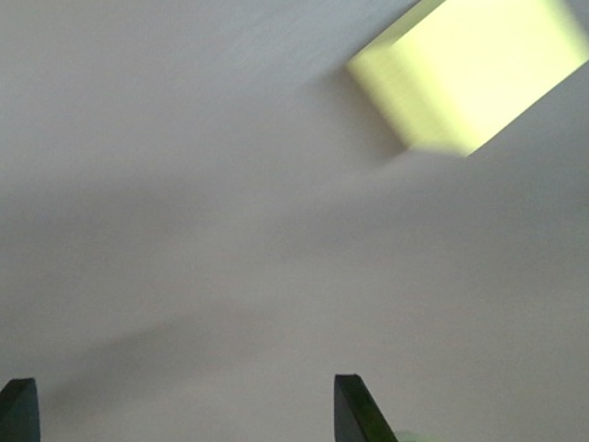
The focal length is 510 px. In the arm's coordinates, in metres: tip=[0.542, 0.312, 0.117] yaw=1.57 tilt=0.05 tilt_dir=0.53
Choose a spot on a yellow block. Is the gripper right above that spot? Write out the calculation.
Yellow block: at (493, 38)
Going straight down, the gripper lands at: (193, 275)
Gap right in the picture ~ 0.131 m
Gap up in the picture ~ 0.119 m
Picture right, in the arm's axes = (cos(yaw), sin(yaw)) = (cos(1.57), sin(1.57)) = (0.001, 1.000)
Picture up, in the arm's axes = (-sin(yaw), cos(yaw)) = (-1.000, 0.001)
Move = gap right * picture right + gap up * picture up = 0.131 * (0.001, 1.000) + 0.119 * (-1.000, 0.001) = (-0.119, 0.131) m
New position = tip + move = (0.542, 0.312) + (-0.119, 0.131) = (0.423, 0.443) m
Distance to move = sqrt((-0.119)**2 + 0.131**2) = 0.177 m
Lined up (within 0.02 m)? 0.177 >= 0.02, so no
